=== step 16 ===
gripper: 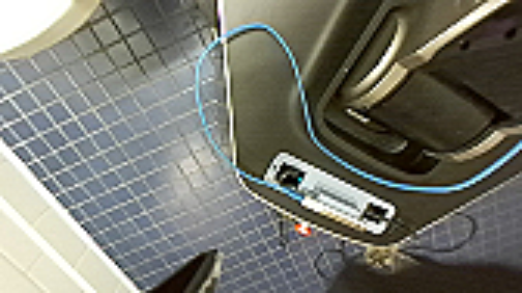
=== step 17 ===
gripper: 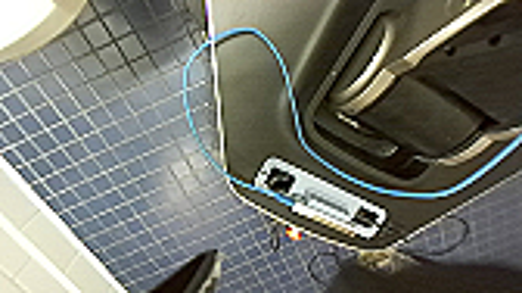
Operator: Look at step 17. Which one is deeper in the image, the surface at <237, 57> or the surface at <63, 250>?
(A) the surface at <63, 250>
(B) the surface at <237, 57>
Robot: A
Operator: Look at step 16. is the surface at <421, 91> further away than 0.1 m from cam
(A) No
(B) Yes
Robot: B
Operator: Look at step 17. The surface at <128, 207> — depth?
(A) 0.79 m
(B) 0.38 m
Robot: A
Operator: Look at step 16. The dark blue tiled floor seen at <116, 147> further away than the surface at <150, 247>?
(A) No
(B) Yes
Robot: A
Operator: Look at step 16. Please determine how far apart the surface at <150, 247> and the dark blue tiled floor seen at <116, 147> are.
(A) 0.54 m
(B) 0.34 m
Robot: B
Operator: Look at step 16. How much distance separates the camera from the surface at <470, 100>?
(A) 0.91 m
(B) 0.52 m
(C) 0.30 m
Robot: C
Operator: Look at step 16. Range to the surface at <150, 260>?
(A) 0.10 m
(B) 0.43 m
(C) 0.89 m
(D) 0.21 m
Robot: C
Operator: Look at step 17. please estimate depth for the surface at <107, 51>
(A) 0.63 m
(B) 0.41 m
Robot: A
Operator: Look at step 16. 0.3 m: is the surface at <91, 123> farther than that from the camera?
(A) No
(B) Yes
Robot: B
